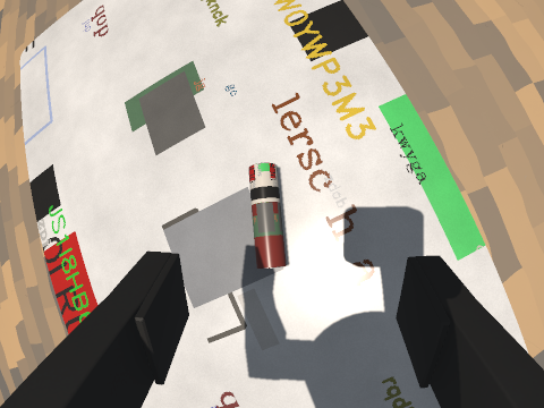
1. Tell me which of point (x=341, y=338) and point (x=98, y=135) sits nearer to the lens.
point (x=341, y=338)
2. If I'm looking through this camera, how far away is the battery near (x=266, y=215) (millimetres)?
168
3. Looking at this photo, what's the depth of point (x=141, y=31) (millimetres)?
221
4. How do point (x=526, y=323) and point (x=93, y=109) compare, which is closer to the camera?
point (x=526, y=323)
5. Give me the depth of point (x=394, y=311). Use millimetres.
162
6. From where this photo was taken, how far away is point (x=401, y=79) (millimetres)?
177
